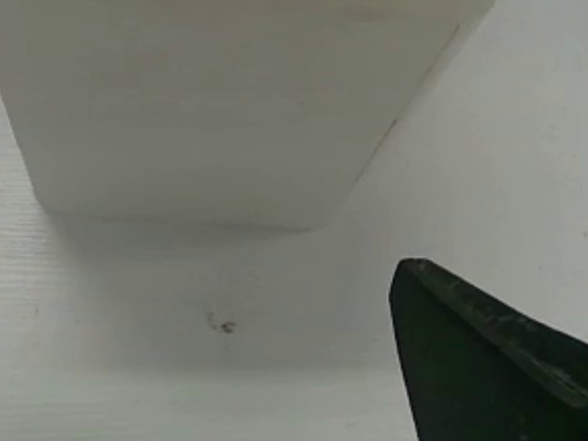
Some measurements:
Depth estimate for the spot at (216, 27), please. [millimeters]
279
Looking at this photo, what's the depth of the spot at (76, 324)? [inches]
17.4
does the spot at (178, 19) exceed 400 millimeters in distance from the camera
No
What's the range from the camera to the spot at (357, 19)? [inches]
10.9
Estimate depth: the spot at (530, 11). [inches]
22.4
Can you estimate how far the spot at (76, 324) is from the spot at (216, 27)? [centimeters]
22.9
